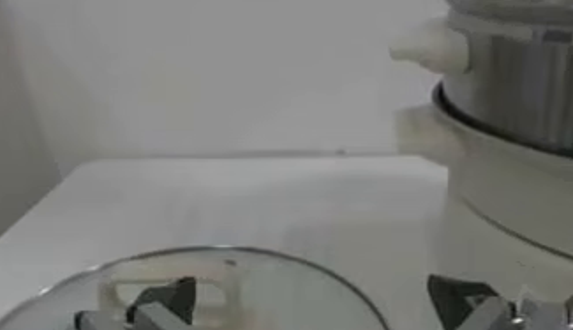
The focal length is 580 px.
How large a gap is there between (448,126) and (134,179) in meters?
0.42

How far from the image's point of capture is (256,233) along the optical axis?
545mm

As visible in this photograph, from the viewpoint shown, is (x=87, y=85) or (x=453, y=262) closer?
(x=453, y=262)

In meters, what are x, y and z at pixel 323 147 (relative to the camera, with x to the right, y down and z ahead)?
(0.046, -0.023, 0.732)

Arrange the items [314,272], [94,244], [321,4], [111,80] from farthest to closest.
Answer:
[111,80] > [321,4] > [94,244] > [314,272]

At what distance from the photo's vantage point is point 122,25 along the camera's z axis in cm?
69.7

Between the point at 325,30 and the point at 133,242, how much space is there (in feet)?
1.08

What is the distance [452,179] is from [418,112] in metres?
0.05

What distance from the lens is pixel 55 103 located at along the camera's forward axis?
29.03 inches

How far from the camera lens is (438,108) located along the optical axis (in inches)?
14.80

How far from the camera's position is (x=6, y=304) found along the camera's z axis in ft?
1.48

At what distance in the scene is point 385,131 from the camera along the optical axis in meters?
0.72

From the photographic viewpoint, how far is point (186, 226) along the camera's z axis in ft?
1.84

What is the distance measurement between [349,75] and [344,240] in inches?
9.71

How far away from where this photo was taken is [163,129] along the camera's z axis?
2.423ft

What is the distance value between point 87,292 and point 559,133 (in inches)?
14.10

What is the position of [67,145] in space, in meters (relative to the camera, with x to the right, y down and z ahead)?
(-0.286, -0.026, 0.755)

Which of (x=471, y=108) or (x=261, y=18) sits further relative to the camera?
(x=261, y=18)

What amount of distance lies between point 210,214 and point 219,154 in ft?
0.56

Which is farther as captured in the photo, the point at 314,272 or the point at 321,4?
the point at 321,4

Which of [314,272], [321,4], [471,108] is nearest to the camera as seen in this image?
[471,108]

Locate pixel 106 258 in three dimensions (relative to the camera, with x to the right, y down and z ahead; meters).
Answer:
(-0.159, 0.082, 0.513)

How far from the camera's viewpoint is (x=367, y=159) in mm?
710
